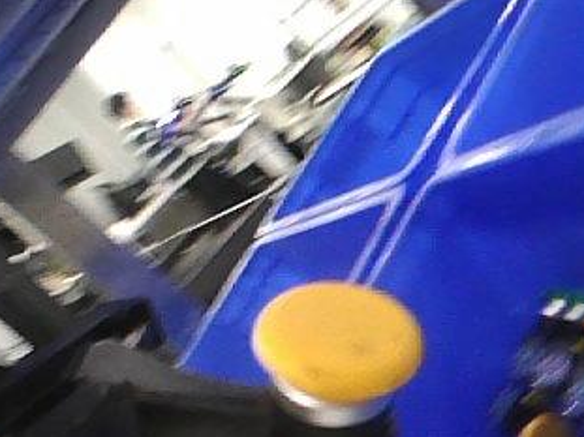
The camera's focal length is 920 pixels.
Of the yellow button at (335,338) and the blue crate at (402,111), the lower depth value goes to the yellow button.
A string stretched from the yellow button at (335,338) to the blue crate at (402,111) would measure 41 inches.
